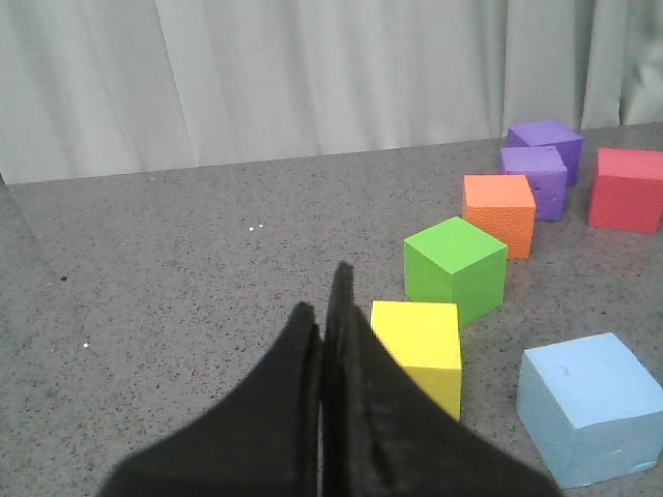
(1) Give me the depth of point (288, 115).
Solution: 71.4 centimeters
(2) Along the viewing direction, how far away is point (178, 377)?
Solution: 41.4 centimeters
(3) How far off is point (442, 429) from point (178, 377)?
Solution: 38.3 centimeters
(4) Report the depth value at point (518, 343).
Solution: 40.6 centimeters
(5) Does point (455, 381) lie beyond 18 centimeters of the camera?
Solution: yes
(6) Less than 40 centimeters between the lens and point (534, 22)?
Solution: no
